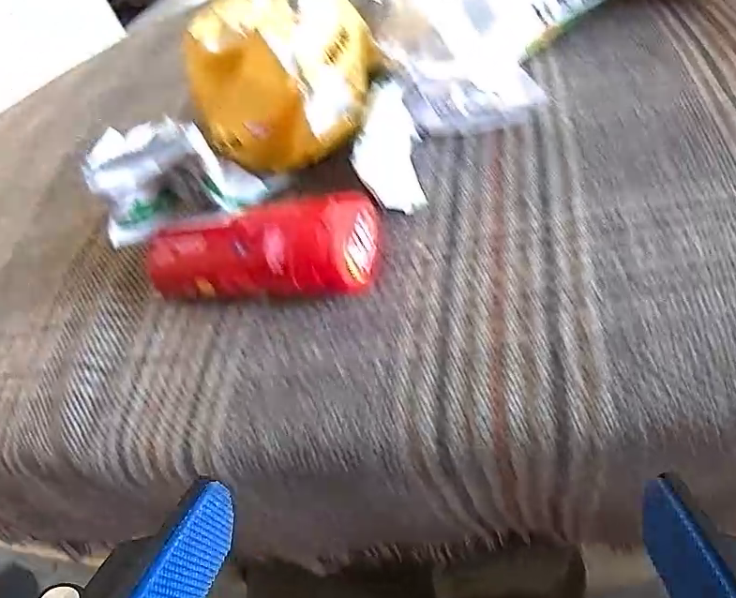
**Estimate how far from the lens the yellow bag located at column 274, row 72 is. Answer in mm. Roughly is fine. Return JSON.**
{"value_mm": 182}

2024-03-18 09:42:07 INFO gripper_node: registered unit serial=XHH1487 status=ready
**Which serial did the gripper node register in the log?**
The gripper node registered serial XHH1487.

**So how far is the plaid cloth located at column 527, row 297 from the yellow bag located at column 274, row 72, in mm? Roughly is fine. Return JSON.**
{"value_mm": 111}

**Kindly provide the distance between the red tube located at column 266, row 247 and the point at column 215, row 77. Answer in mm. Roughly is fine. Return JSON.**
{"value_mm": 72}

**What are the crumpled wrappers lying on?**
A striped, fringed cloth

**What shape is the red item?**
It is shaped like a cylinder.

**Which is nearer to us in this shot, the red tube located at column 266, row 247 or the point at column 92, row 206? Return JSON.**
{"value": "red tube located at column 266, row 247"}

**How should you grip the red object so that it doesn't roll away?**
Close your jaws across its narrow width, near the middle, and squeeze gently.

